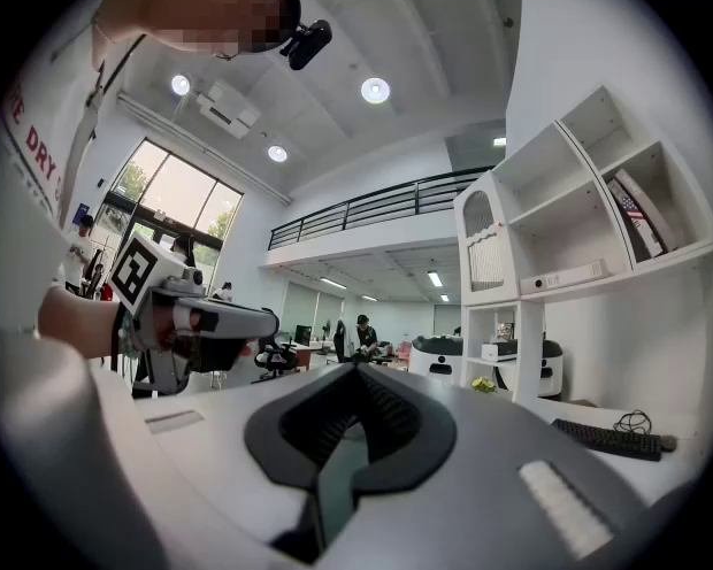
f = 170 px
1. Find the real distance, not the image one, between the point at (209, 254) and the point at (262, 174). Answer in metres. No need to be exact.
It comes to 2.8m.
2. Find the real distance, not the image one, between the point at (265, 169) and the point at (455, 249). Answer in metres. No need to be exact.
It comes to 5.5m.
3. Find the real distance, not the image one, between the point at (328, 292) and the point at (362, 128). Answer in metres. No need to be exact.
It comes to 5.1m.
